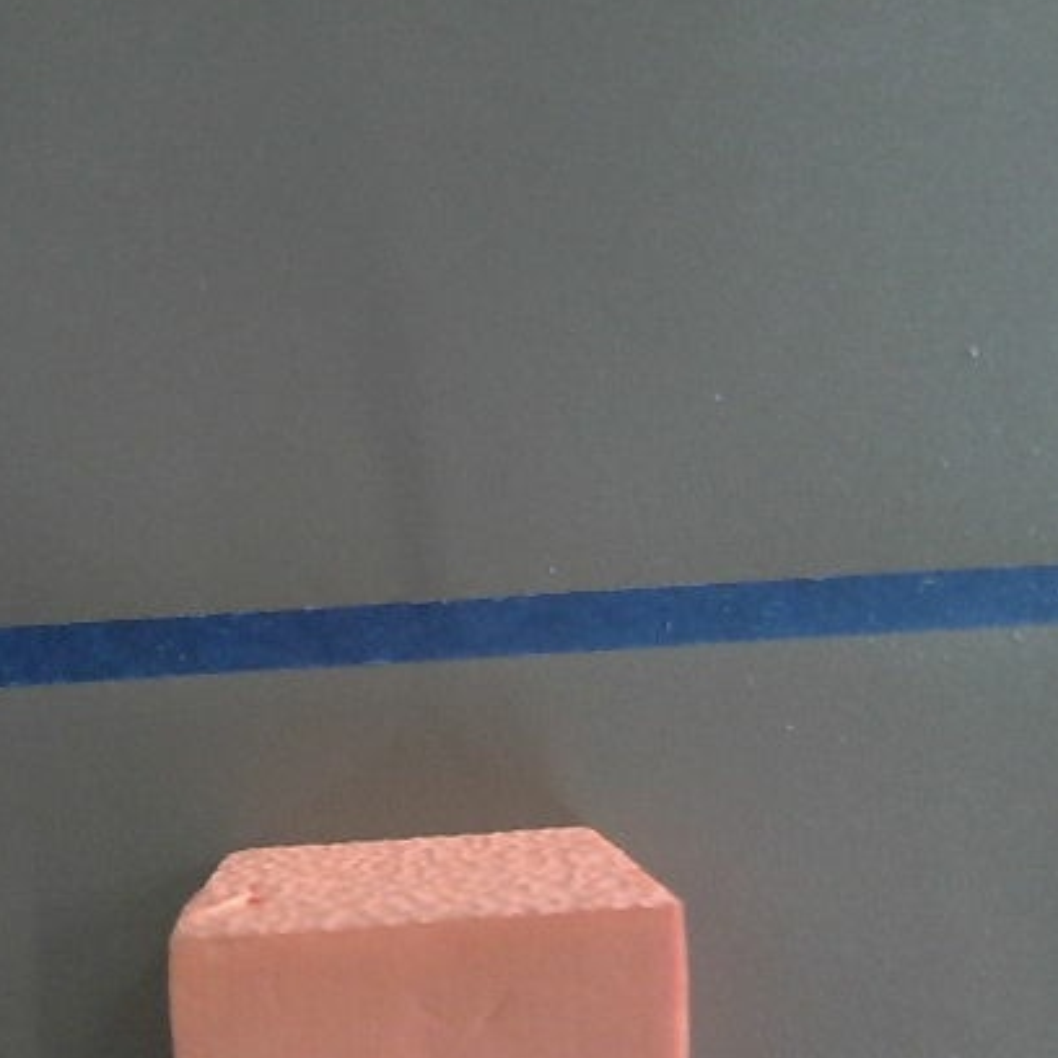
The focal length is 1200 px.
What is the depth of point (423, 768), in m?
0.195
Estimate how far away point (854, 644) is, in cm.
19.5
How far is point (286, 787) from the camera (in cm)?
19.5
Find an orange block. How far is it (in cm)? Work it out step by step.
Pixel: (434, 1030)
Edge pixels: (172, 1039), (688, 1023)
Apparent size = √((688 − 172)² + (1039 − 1023)²) = 516 px
Physical size ≈ 5.8 cm
Distance from the camera = focal length × physical size ÷ apparent size = 1200 × 5.8 ÷ 516 = 13.5 cm
